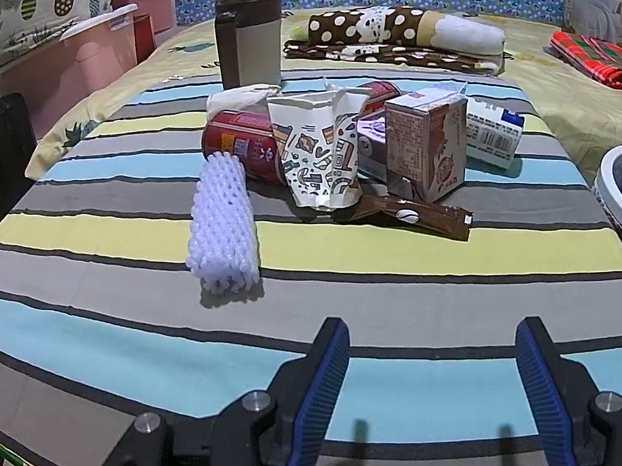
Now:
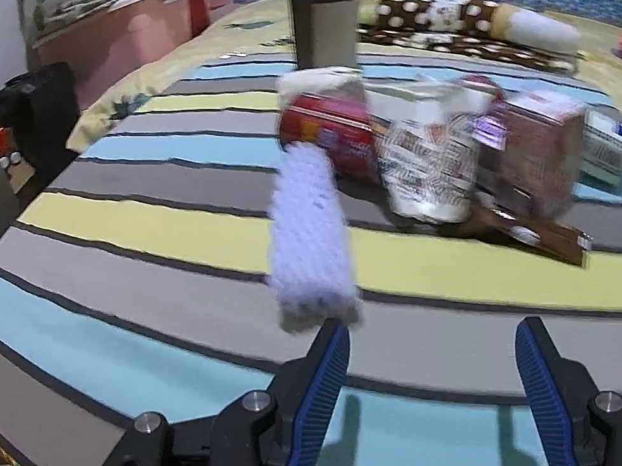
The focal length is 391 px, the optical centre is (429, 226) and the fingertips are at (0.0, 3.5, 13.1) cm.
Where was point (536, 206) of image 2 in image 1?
[419, 190]
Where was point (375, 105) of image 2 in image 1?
[276, 114]
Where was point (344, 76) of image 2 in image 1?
[263, 92]
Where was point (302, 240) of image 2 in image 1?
[215, 232]
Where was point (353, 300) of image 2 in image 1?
[255, 278]
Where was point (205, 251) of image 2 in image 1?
[143, 250]
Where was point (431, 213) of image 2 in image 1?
[326, 203]
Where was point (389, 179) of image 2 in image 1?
[291, 178]
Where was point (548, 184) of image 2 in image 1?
[428, 170]
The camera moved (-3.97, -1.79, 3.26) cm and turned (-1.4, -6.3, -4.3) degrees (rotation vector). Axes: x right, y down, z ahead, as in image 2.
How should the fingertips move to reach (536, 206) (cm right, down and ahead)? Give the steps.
Match in image 1: (419, 190)
Lens distortion: small
Corrected for the turn = (419, 190) rotated by (1.4, 6.3, 4.3) degrees = (465, 181)
Disparity in x = 465 − 536 = -71 px
Pixels from centre = 465 − 429 = 36 px
Depth = (focal length × move right − pixels from centre × move ahead) / disparity = (391 × (-3.97) − 36 × 3.26) / (-71) = (-1552.27 − 117.36) / (-71) = -1669.63 / (-71) = 23.5 cm
Right of the camera ≈ 6.6 cm
Down from the camera ≈ -1.3 cm
Offset = (right, down, depth) − fingertips = (6.6, -1.3, 23.5) − (0.0, 3.5, 13.1) = (6.6, -4.8, 10.4) cm
Between the fingers? no
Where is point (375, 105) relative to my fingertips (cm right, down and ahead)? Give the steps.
Match in image 1: (276, 114)
Lens distortion: too large to triangulate
Estimated depth ≈ 21.8 cm
Right of the camera ≈ -3.2 cm
Down from the camera ≈ -7.1 cm
Offset = (right, down, depth) − fingertips = (-3.2, -7.1, 21.8) − (0.0, 3.5, 13.1) = (-3.2, -10.6, 8.7) cm
Between the fingers? no
